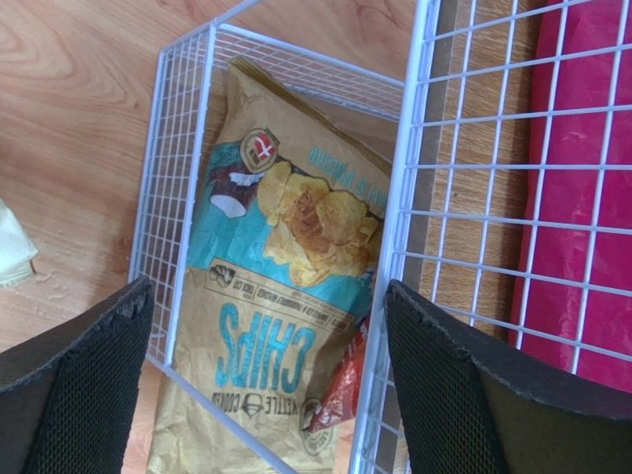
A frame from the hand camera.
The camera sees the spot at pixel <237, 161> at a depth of 32cm.
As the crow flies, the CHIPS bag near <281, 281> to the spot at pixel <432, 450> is 27cm.
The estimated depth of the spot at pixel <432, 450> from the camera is 11cm.
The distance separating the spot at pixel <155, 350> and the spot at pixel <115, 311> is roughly 20cm.
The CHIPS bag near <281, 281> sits 37cm from the camera.
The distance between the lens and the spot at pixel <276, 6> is 39cm.
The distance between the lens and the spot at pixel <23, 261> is 24cm.
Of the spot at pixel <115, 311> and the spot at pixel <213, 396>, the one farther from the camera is the spot at pixel <213, 396>.
